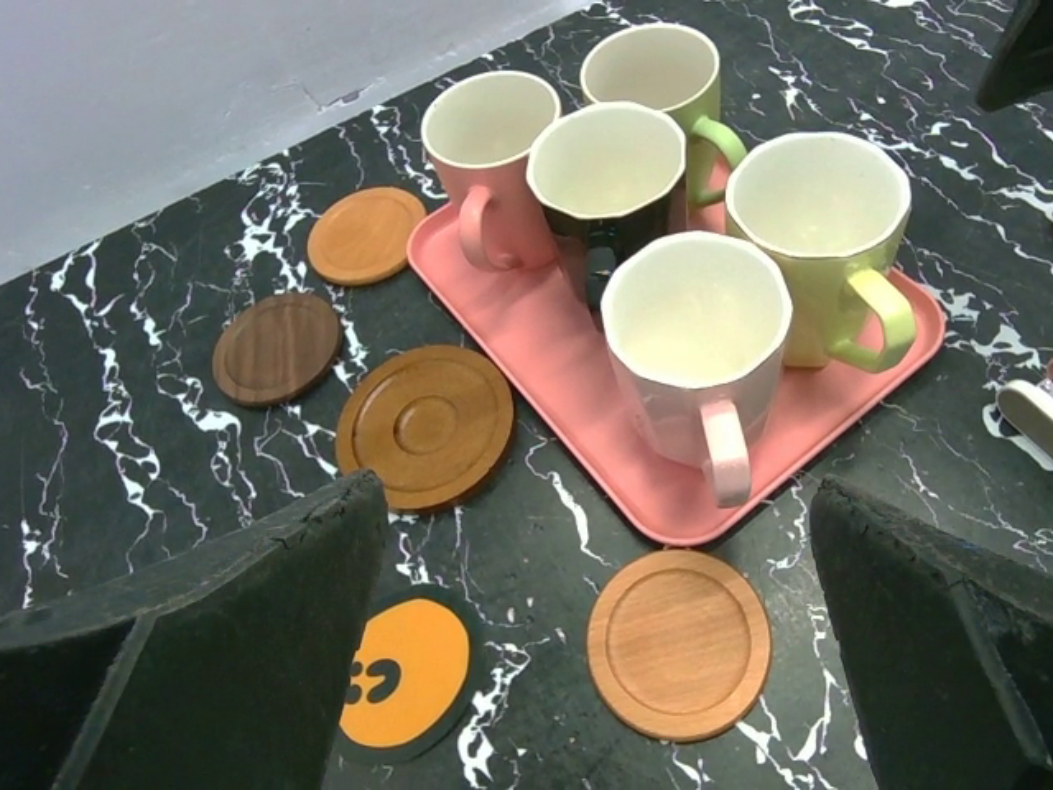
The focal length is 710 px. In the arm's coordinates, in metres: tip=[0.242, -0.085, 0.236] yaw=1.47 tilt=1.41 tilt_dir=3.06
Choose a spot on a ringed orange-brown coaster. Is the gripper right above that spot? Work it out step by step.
Ringed orange-brown coaster: at (680, 626)
Spot straight below the gripper: (658, 672)
Gap right in the image ≈ 0.011 m
Gap up in the image ≈ 0.021 m
Image right, in the arm's axes = (cos(yaw), sin(yaw)) = (cos(1.47), sin(1.47)) = (0.101, 0.995)
Image up, in the arm's axes = (-sin(yaw), cos(yaw)) = (-0.995, 0.101)
Move = gap right * image right + gap up * image up = 0.011 * (0.101, 0.995) + 0.021 * (-0.995, 0.101) = (-0.020, 0.013) m
Goal = tip + move = (0.242, -0.085) + (-0.020, 0.013) = (0.222, -0.072) m
Length of the move = sqrt((-0.020)^2 + 0.013^2) = 0.024 m
Lined up (within 0.02 m)? 0.024 >= 0.02, so no
